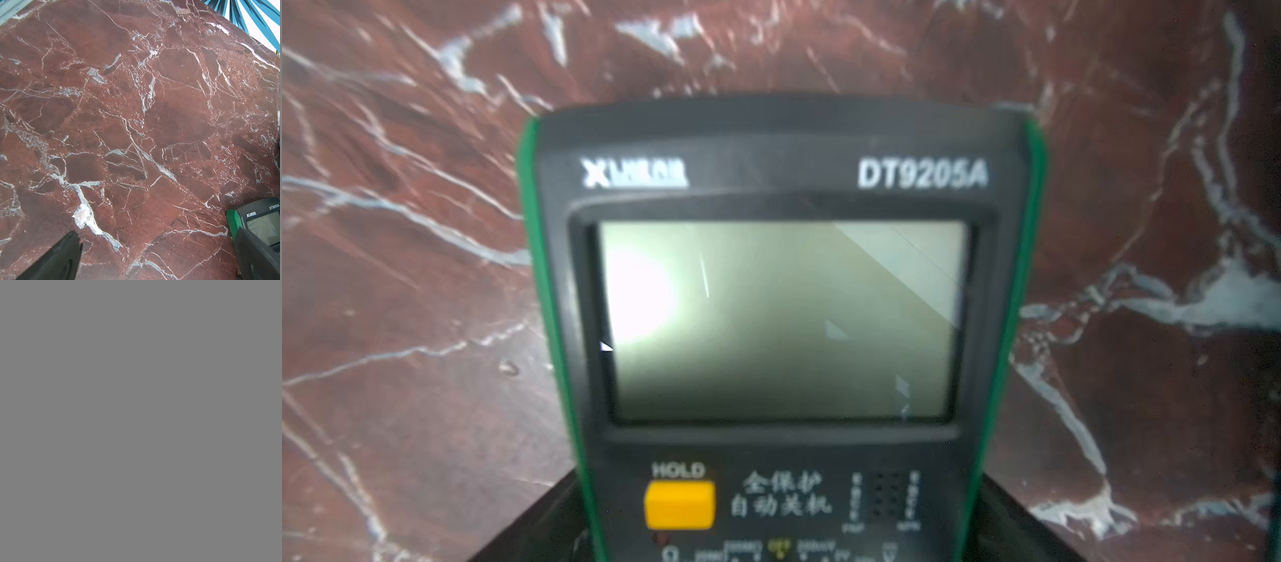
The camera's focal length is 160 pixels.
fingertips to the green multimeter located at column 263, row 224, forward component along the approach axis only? Approx. 85 mm
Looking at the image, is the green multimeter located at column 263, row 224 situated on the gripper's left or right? Right
